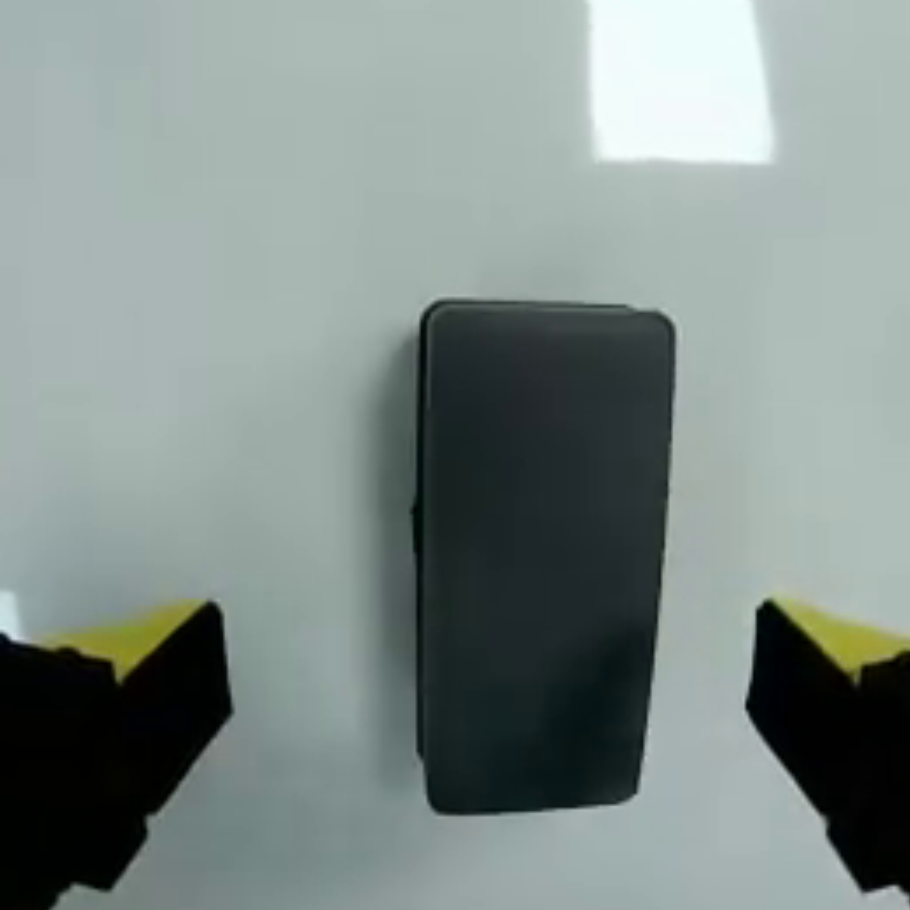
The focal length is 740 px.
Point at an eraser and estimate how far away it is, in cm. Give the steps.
Pixel: (544, 537)
Endpoints: (417, 556), (662, 561)
Size in pixels = sqrt((662 - 417)^2 + (561 - 556)^2) = 245 px
True size: about 4.7 cm
Distance = focal length * true size / size in pixels = 740 * 4.7 / 245 = 14.2 cm
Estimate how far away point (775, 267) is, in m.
0.176
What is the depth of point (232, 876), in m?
0.172
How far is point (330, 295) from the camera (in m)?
0.171
